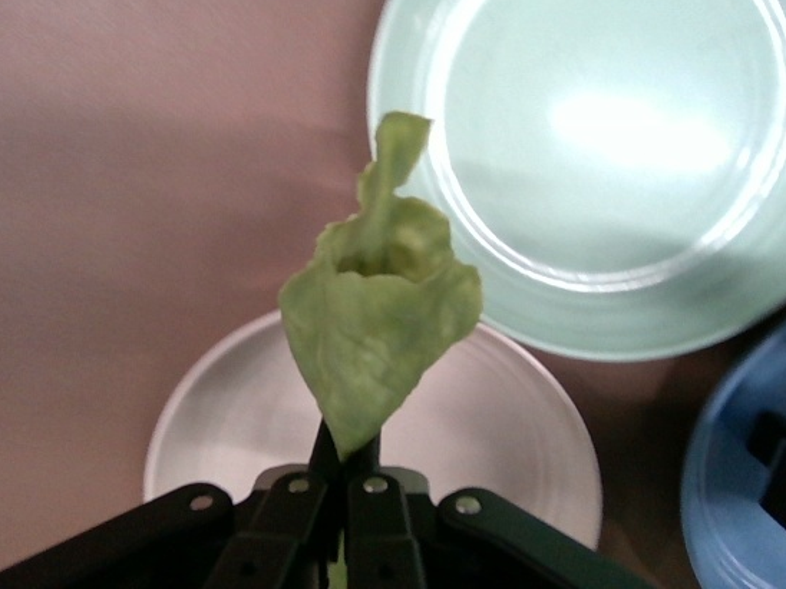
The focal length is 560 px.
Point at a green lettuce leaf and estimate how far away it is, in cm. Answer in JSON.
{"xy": [376, 308], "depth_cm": 13.1}
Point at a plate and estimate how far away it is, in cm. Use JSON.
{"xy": [621, 66], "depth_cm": 22.5}
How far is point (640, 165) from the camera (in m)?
0.232
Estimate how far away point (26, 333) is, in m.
0.255
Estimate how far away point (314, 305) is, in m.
0.140
